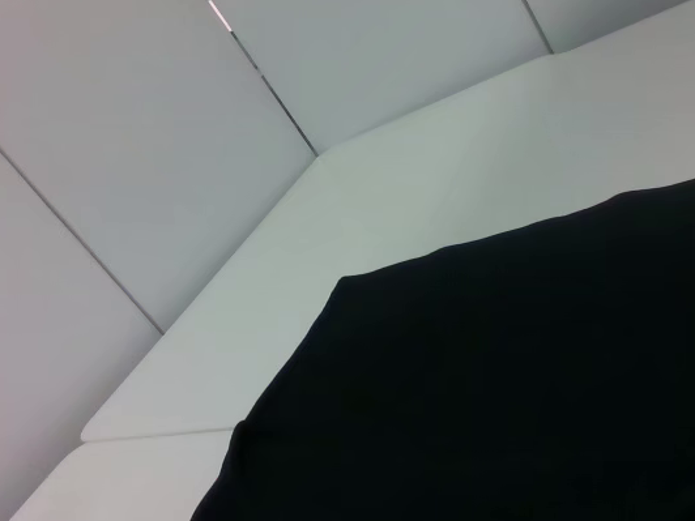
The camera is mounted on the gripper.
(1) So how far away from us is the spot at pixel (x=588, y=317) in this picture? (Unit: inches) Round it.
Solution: roughly 20 inches
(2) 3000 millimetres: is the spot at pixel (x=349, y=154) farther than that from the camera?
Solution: no
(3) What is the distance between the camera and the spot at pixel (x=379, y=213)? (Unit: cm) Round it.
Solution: roughly 89 centimetres
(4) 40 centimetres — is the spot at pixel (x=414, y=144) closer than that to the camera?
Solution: no
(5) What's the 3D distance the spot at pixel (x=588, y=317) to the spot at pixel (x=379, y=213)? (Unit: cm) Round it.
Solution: roughly 42 centimetres
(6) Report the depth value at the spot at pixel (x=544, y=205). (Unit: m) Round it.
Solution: roughly 0.67 metres
